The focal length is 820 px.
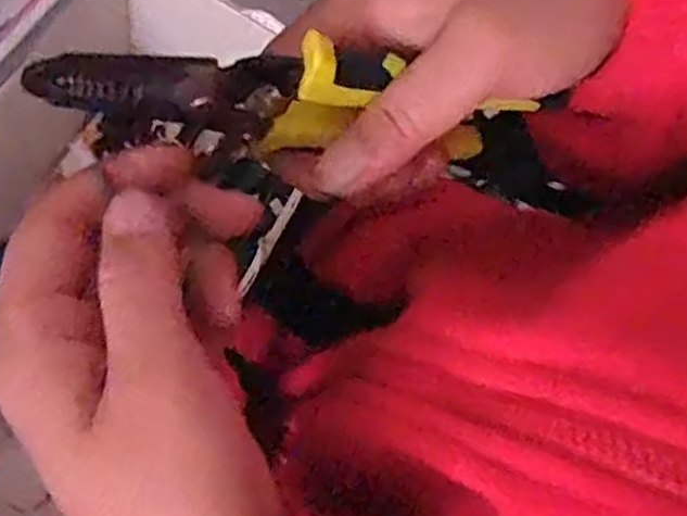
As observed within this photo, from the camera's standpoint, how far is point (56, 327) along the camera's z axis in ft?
0.663

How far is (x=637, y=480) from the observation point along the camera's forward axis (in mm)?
192

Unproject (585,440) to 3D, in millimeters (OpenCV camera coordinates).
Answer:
(58, 45, 200)

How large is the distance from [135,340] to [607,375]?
0.380 ft

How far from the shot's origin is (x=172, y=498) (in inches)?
7.45

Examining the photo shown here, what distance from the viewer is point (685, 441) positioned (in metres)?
0.190

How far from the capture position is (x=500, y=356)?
0.742ft

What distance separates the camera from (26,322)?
0.200 m

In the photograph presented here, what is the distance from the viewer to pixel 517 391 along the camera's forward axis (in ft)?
0.715

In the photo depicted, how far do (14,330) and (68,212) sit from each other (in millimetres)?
40

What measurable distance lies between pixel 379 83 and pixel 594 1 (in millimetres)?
64

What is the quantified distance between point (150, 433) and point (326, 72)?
0.368ft

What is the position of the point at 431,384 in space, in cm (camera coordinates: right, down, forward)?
(2.5, 3.7, 23.7)

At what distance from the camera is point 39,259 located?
0.211 meters

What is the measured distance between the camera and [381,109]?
24.3 cm

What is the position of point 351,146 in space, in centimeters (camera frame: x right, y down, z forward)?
(0.2, -3.2, 24.8)

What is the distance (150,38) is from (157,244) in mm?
257
